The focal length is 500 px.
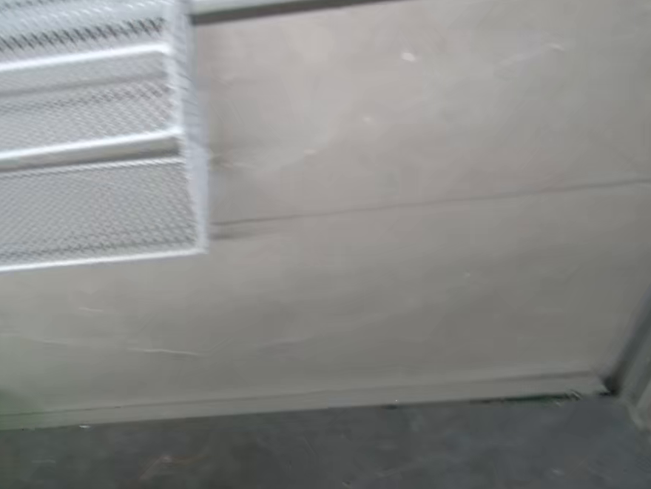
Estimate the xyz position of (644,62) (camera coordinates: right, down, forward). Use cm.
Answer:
(22.5, -12.3, 42.0)

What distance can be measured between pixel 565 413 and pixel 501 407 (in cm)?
6.2

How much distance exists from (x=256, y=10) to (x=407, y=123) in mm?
144

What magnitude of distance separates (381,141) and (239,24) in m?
0.141

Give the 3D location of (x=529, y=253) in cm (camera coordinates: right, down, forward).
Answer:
(18.4, 0.9, 51.6)

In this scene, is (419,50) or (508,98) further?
(508,98)

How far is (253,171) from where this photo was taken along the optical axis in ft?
1.346

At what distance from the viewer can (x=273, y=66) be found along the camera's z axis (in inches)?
14.33

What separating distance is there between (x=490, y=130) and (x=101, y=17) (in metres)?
0.302

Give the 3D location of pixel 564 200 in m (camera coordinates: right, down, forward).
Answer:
(0.200, -0.035, 0.484)

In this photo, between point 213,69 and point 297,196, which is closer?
point 213,69

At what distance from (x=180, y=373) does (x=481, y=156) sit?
0.365m

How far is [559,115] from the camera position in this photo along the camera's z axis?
43.3 centimetres

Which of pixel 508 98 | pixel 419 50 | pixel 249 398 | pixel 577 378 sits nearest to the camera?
pixel 419 50

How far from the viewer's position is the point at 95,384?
52.8 centimetres

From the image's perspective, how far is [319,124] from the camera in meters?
0.398

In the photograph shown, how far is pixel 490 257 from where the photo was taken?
20.06 inches

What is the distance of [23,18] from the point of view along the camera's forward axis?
0.963 feet

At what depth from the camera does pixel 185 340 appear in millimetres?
511

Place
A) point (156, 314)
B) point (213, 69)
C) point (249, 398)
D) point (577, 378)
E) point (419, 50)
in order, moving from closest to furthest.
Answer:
point (213, 69) → point (419, 50) → point (156, 314) → point (249, 398) → point (577, 378)

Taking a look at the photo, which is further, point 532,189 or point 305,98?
point 532,189

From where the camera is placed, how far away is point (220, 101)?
370 millimetres

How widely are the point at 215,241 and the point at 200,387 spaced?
19.6cm
